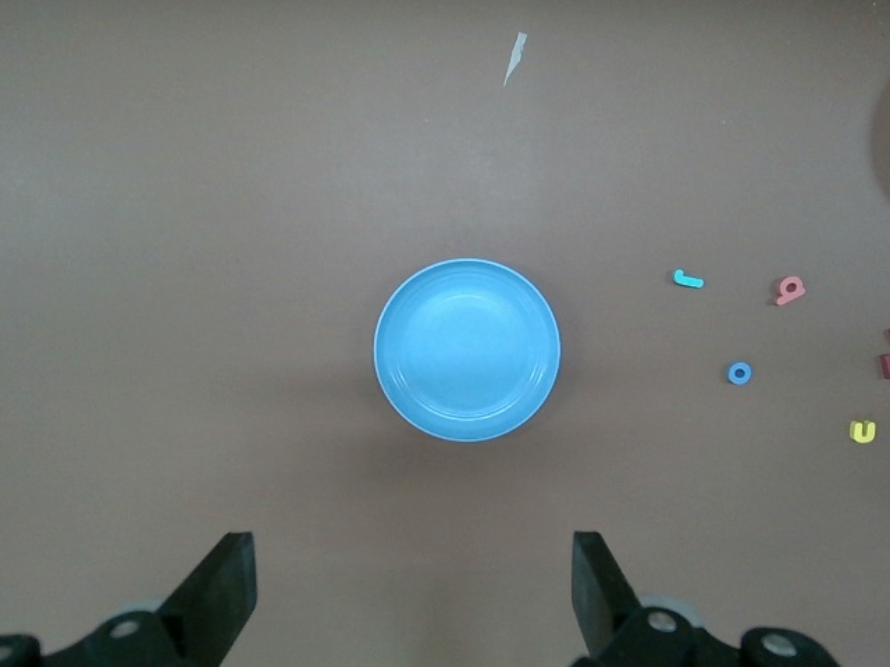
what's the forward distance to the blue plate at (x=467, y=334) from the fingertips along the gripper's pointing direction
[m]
Approx. 0.427m
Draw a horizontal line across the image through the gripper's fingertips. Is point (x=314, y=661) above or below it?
Below
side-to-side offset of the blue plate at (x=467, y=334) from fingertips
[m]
Right: 0.030m
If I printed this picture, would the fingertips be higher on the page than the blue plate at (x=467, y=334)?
No
